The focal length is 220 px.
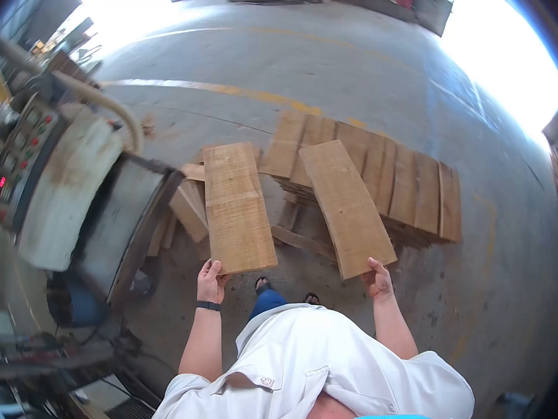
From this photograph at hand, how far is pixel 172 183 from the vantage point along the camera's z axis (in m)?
0.80

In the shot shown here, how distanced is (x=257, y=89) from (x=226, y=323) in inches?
87.70

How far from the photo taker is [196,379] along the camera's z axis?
25.8cm

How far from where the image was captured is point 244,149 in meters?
0.82

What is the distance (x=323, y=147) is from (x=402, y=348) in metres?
0.74

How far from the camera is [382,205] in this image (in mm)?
1090

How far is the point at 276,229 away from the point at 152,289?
109.8 centimetres

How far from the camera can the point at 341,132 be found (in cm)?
125.9

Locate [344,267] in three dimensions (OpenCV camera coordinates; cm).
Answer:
(19.5, 16.8, 59.5)

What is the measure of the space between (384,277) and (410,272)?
1.25 m

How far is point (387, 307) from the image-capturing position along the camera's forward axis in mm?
501

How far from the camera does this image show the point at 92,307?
1.05m

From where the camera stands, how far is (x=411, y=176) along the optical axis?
3.741 ft

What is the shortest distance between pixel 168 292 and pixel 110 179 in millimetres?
973

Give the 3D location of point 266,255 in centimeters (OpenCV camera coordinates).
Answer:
(-3.5, 12.7, 59.2)

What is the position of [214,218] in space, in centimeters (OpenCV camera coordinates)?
(-19.7, 2.7, 64.1)

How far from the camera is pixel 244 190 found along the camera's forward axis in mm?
711

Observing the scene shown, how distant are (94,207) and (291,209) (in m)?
1.25
